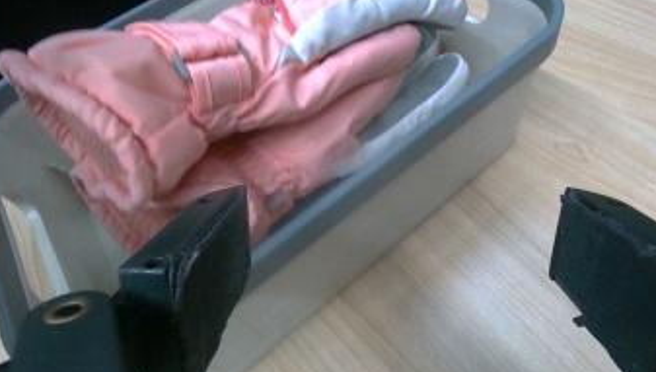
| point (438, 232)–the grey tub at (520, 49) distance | 10.3 cm |
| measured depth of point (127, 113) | 13.6 cm |
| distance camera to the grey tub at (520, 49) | 17.4 cm |
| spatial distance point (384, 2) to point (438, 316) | 15.0 cm |
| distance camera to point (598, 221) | 7.7 cm |
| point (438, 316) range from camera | 20.5 cm |
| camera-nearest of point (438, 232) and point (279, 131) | point (279, 131) |
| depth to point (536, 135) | 25.4 cm |
